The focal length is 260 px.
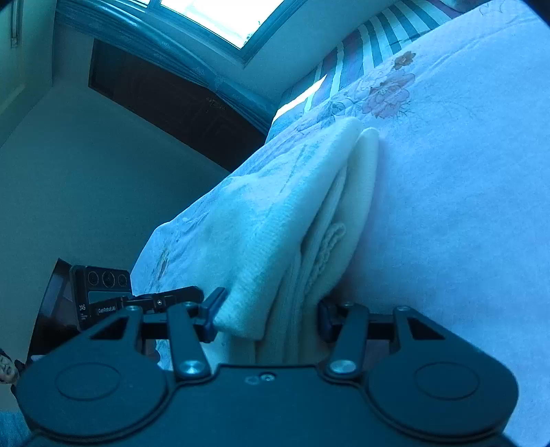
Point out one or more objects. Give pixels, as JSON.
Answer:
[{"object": "bright window", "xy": [219, 17]}]

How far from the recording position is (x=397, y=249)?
0.386ft

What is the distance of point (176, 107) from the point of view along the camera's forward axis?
210.9 cm

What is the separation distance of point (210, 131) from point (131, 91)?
0.957 meters

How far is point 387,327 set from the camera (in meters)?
0.083

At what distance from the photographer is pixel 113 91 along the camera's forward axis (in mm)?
2026

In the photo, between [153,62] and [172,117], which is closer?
[153,62]

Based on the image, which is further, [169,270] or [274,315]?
[169,270]

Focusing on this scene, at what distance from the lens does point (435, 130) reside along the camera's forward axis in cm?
12.2

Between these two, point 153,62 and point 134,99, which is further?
point 134,99

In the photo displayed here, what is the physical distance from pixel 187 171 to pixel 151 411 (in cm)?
281.6

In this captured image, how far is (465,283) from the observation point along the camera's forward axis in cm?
7.9

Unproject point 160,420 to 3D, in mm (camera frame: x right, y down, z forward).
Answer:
(-22, 37, 38)

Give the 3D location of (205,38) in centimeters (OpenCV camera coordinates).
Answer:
(-48.8, -148.8, 148.7)

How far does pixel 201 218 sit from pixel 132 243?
2006 mm

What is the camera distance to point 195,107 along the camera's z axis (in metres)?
2.062

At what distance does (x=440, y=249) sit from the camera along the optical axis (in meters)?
0.096

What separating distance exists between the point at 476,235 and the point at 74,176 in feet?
8.827
